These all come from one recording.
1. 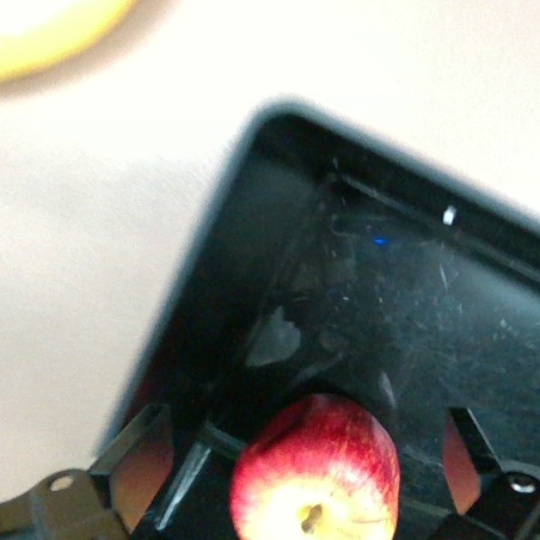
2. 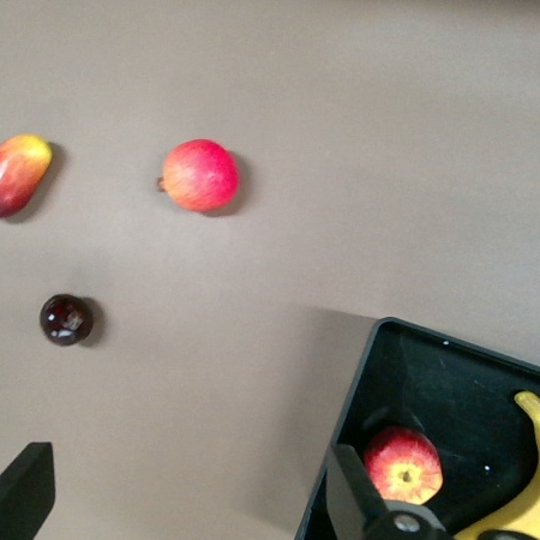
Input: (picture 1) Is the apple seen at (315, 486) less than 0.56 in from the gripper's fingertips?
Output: Nope
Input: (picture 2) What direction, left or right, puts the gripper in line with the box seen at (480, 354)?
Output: right
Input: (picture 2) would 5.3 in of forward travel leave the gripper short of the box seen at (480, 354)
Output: Yep
